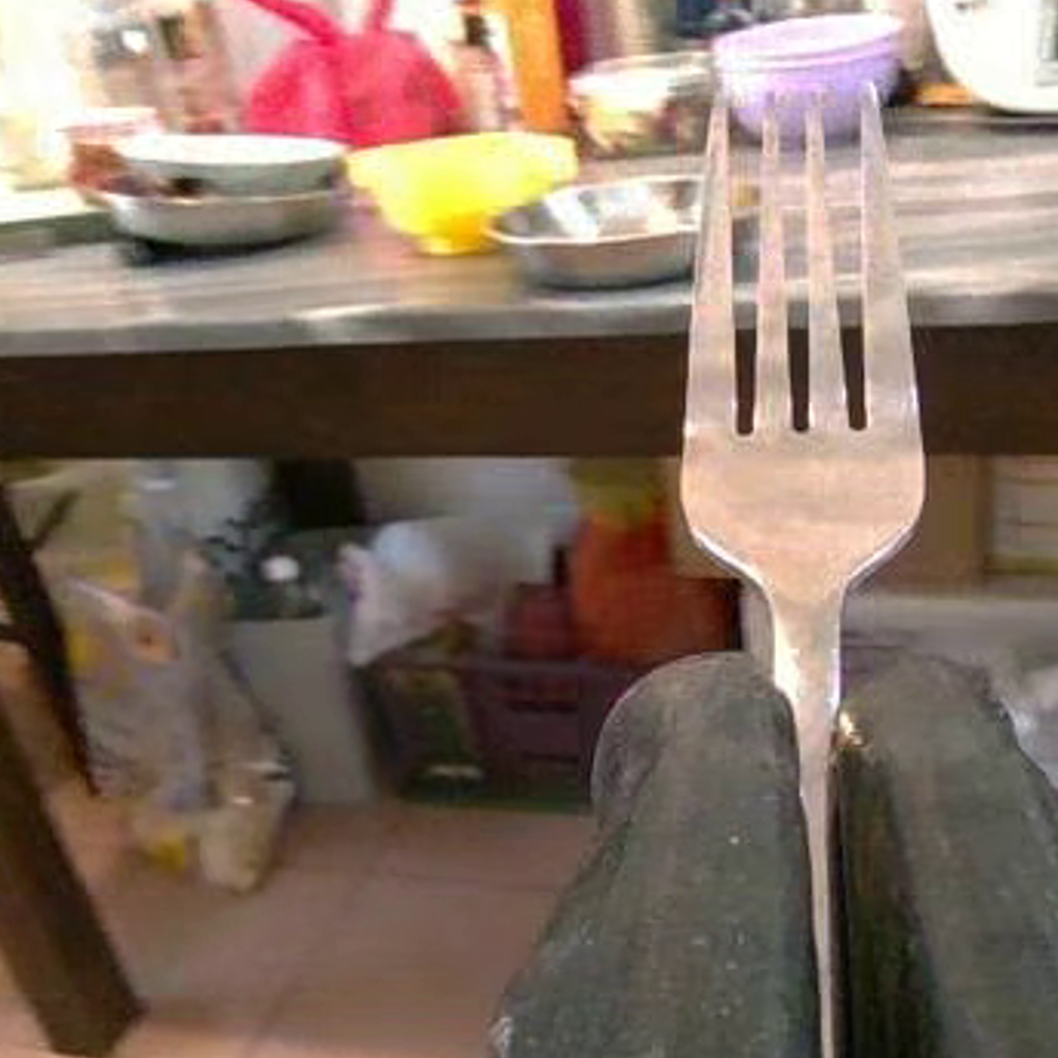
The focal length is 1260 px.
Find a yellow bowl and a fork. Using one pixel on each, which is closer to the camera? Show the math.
Yellow bowl: at (441, 189), depth: about 73.6 cm
Fork: at (810, 496), depth: about 12.0 cm
Compare the depths: 12.0 < 73.6
Answer: fork
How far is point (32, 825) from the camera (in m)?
1.065
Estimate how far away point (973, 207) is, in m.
0.740
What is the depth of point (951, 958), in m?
0.062
